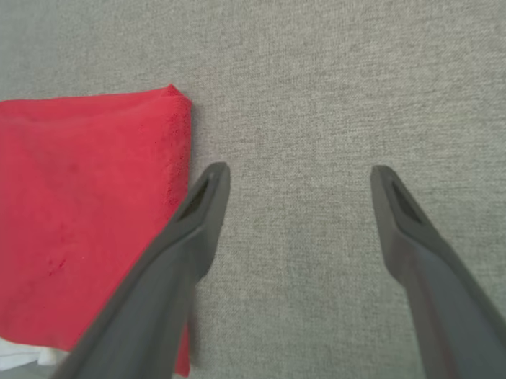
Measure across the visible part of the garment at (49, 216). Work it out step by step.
Real size ≈ 14.1 cm
Edge pixels: (41, 100), (60, 348)
Apparent size = √((60 - 41)² + (348 - 100)²) = 249 px
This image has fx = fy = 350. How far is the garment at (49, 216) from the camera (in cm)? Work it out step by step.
Distance from the camera = focal length · real size / apparent size = 350 · 14.1 / 249 = 19.8 cm
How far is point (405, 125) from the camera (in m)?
0.137
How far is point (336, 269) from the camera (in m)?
0.141
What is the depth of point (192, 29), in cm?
20.3
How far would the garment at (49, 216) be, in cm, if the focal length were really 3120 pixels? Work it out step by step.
Distance from the camera = focal length · real size / apparent size = 3120 · 14.1 / 249 = 176.7 cm
